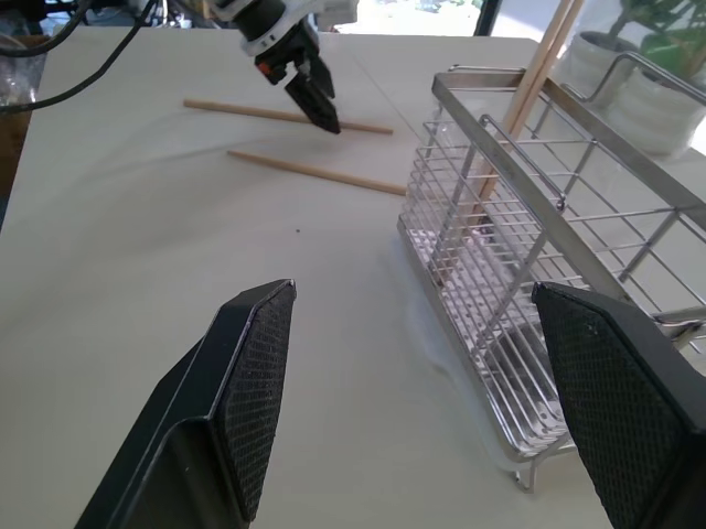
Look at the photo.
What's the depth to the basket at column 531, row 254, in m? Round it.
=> 0.21 m
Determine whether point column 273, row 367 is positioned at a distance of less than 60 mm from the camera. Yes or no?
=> no
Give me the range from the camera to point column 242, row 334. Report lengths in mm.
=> 70 mm
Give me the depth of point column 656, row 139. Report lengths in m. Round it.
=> 0.55 m
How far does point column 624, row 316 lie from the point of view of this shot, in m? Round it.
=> 0.07 m
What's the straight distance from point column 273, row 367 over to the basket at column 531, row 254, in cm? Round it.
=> 16 cm
